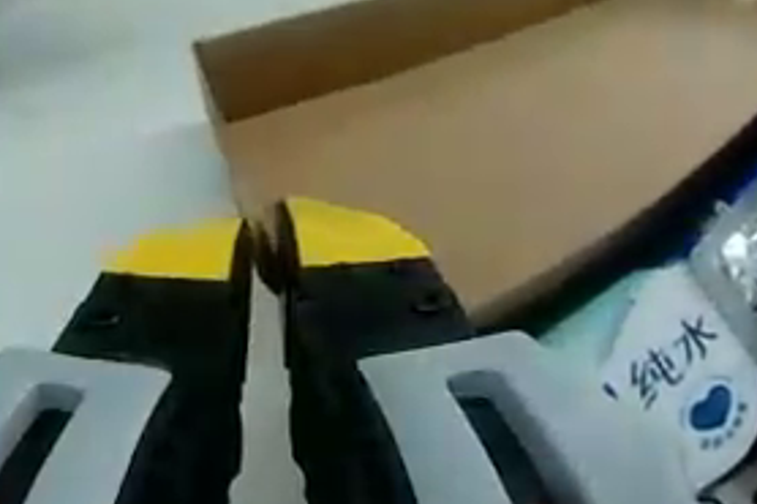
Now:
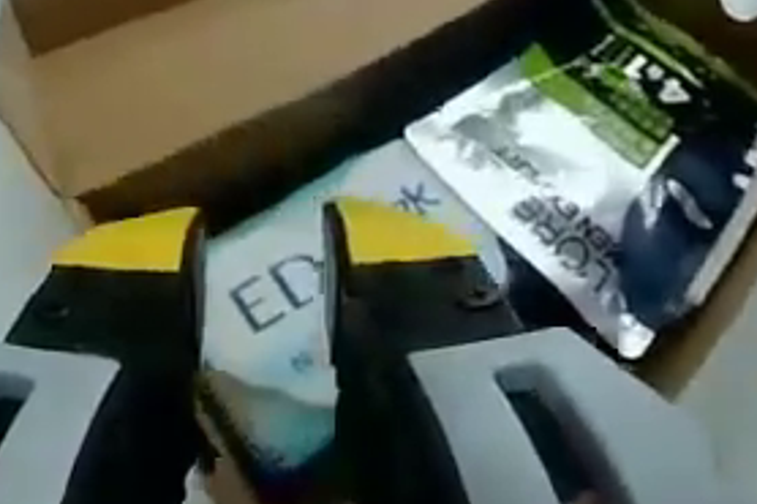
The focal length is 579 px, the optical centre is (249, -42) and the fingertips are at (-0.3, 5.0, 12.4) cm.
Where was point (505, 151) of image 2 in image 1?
out of view
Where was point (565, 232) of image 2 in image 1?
out of view
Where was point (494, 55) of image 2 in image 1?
[751, 162]
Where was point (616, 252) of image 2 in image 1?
out of view
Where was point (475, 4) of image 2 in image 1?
[730, 103]
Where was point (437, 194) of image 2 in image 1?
[714, 327]
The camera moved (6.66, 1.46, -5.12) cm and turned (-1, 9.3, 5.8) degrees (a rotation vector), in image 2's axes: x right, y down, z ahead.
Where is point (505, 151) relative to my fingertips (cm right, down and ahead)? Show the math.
In image 1: out of view, so can't triangulate
Estimated depth ~ 18.6 cm
Right of the camera ~ 9.2 cm
Down from the camera ~ 7.0 cm
Offset = (right, down, depth) - fingertips = (9.2, 7.0, 18.6) - (-0.3, 5.0, 12.4) = (9.5, 2.0, 6.2) cm
Would the fingertips close on that exact spot? no
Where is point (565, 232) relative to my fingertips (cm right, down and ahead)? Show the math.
In image 1: out of view, so can't triangulate
Estimated depth ~ 15.5 cm
Right of the camera ~ 10.5 cm
Down from the camera ~ 9.1 cm
Offset = (right, down, depth) - fingertips = (10.5, 9.1, 15.5) - (-0.3, 5.0, 12.4) = (10.8, 4.1, 3.1) cm
Would the fingertips close on that exact spot? no
